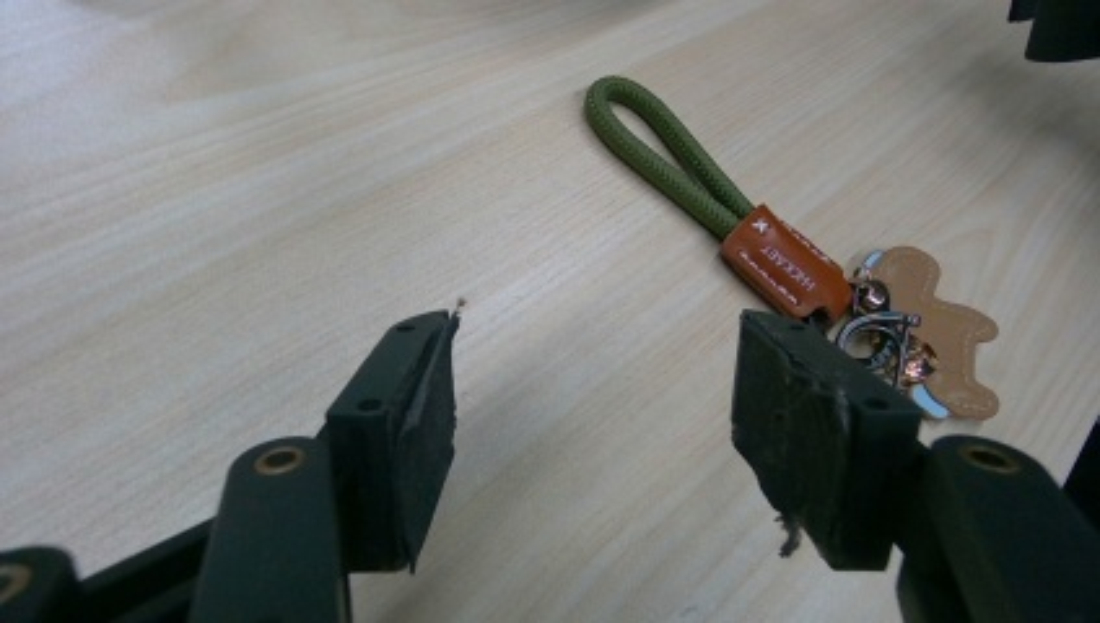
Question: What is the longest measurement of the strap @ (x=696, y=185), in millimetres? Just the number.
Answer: 67

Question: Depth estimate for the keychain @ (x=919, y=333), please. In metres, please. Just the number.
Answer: 0.173

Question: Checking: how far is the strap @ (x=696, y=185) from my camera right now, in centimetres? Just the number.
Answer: 18.7

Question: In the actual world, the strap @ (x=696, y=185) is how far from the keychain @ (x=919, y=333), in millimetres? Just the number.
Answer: 83

